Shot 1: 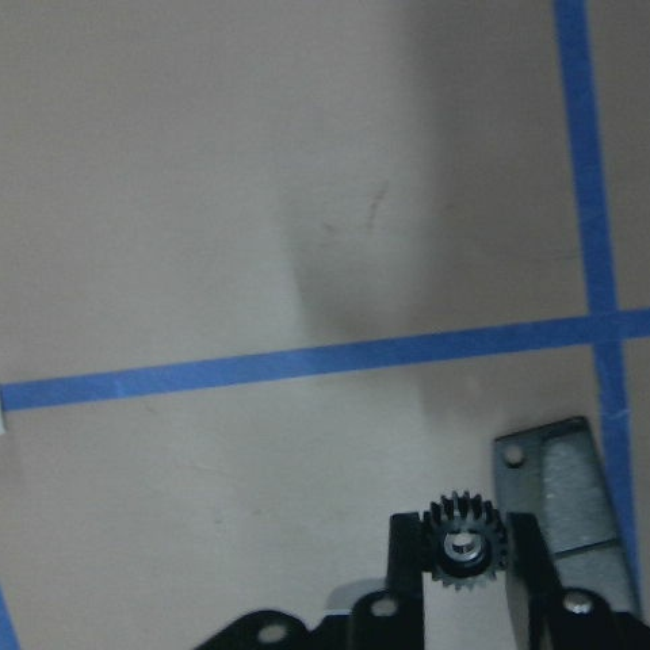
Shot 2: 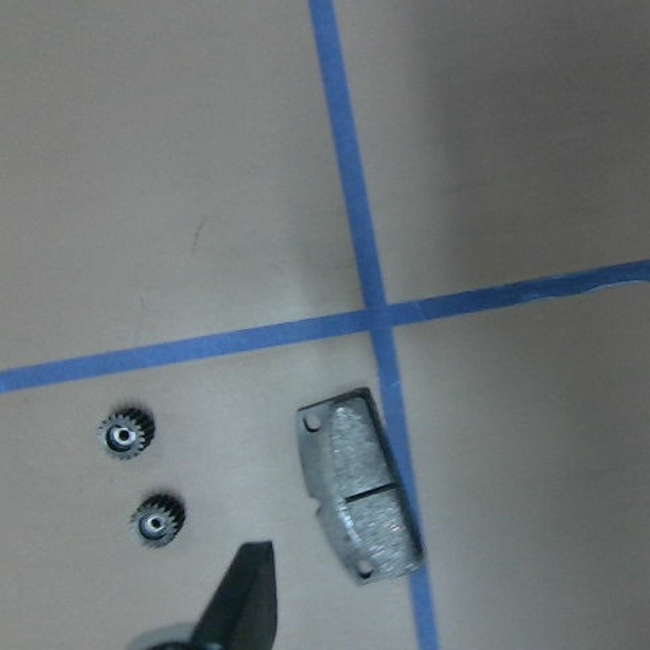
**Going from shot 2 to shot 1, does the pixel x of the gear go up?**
yes

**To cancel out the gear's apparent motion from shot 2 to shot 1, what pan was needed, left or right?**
right

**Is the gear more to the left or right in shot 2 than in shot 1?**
left

